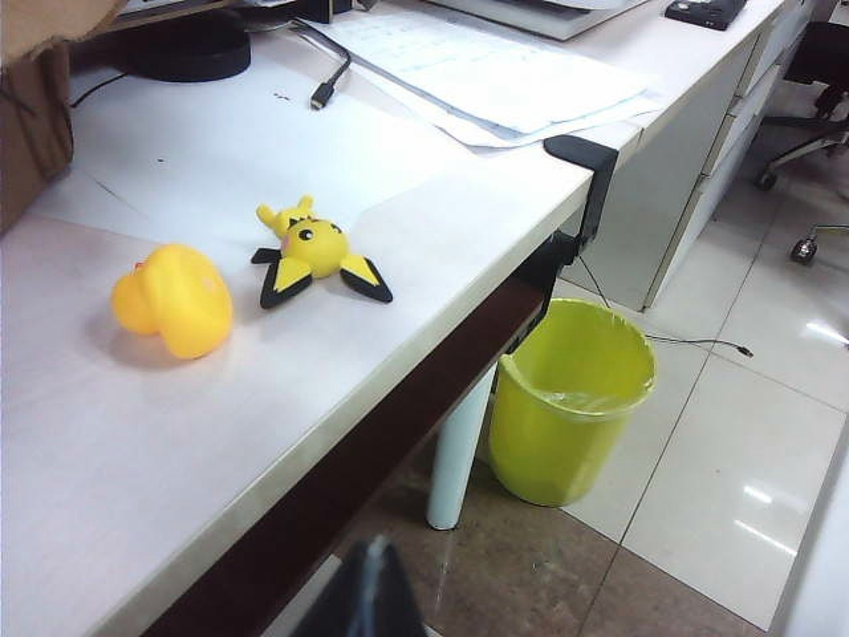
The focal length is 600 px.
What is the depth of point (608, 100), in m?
0.532
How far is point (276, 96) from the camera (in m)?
0.476
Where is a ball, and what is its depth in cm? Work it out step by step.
Location: (171, 299)
Endpoints: (141, 263), (212, 351)
Span in the image = sqrt((212 - 141)^2 + (351 - 263)^2) = 113 px
Real span ≈ 4.5 cm
Depth = focal length * real span / span in the image = 600 * 4.5 / 113 = 23.9 cm
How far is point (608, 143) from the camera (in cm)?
46.6
